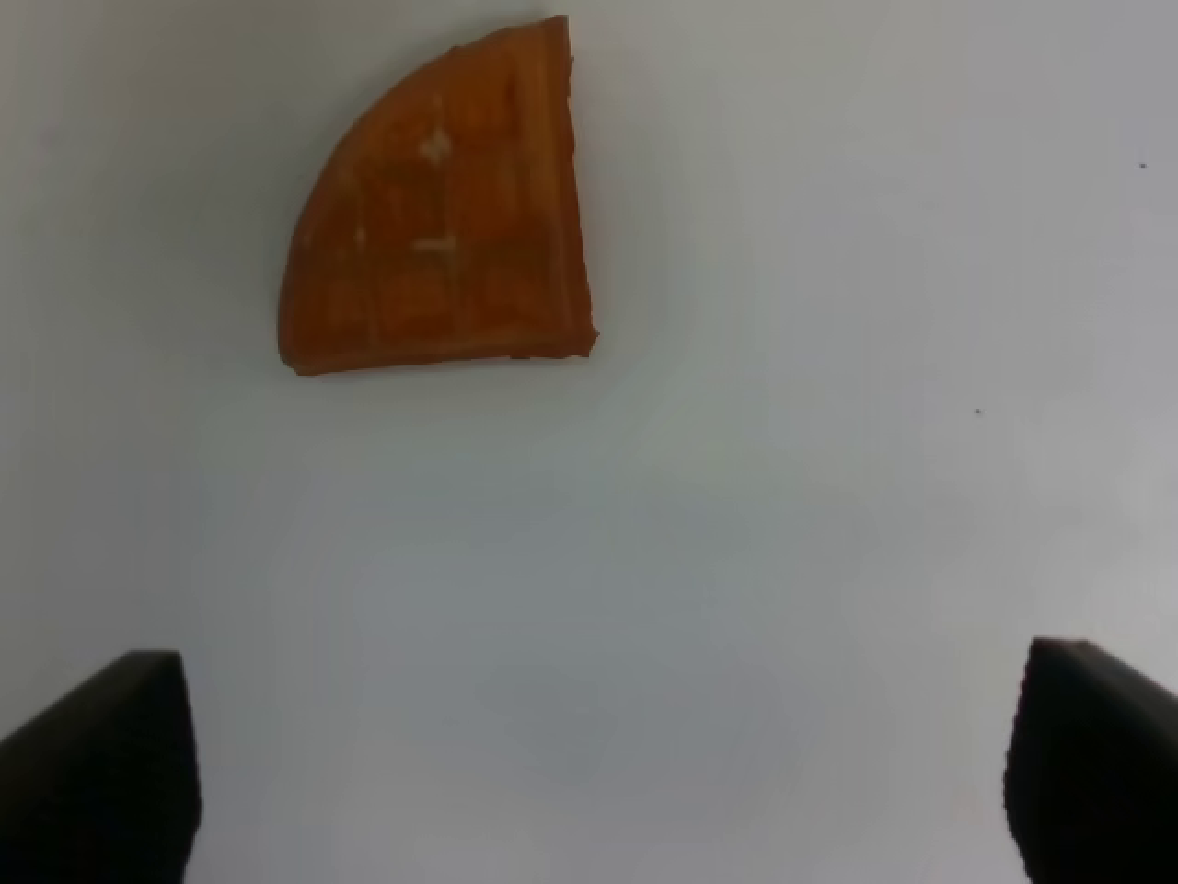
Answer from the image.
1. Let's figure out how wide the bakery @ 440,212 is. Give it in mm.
71 millimetres.
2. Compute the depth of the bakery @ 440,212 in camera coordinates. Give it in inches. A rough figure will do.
11 inches.
